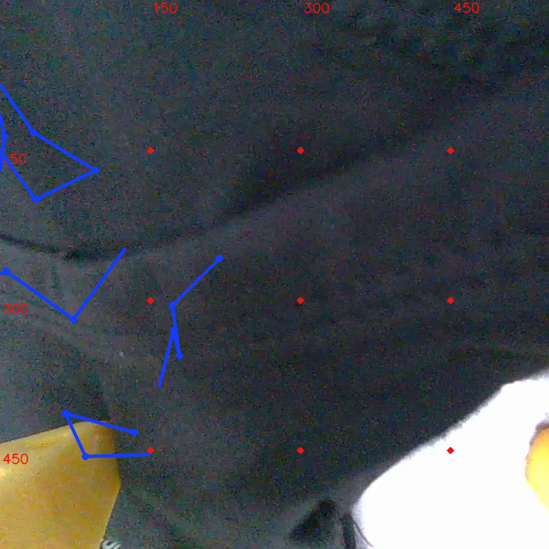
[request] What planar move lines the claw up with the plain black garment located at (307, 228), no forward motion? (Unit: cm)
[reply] left by 0.5 centimetres, up by 5.0 centimetres
